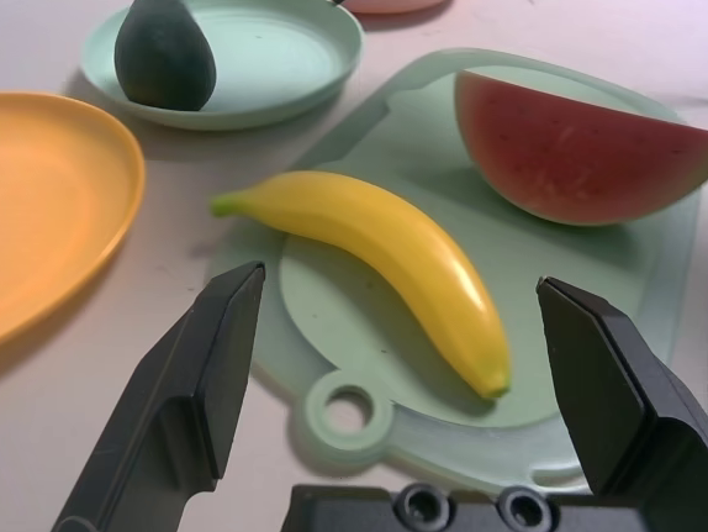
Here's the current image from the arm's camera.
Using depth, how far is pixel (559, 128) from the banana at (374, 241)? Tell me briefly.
Best guess: 10.6 cm.
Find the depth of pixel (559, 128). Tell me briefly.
That's 23.1 cm.
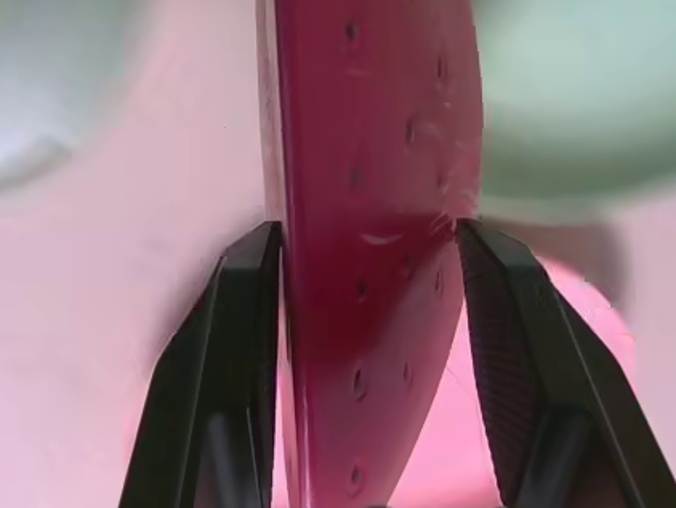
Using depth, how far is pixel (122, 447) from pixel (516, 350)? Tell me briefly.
Best guess: 22.0 cm.
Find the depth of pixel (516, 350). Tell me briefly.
That's 9.3 cm.
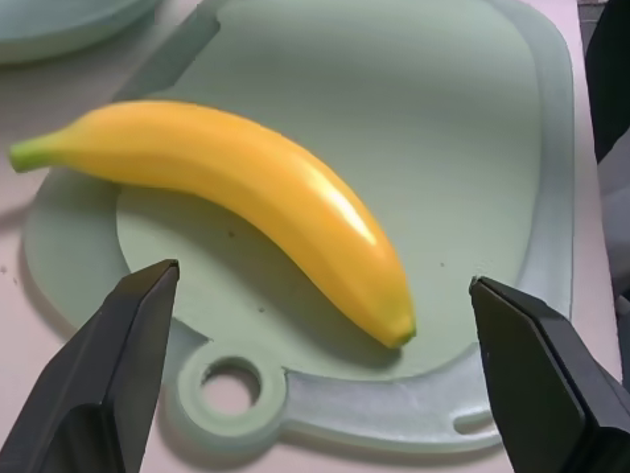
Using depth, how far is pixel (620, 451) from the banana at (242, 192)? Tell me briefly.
Best guess: 13.9 cm.
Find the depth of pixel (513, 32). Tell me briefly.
That's 32.8 cm.
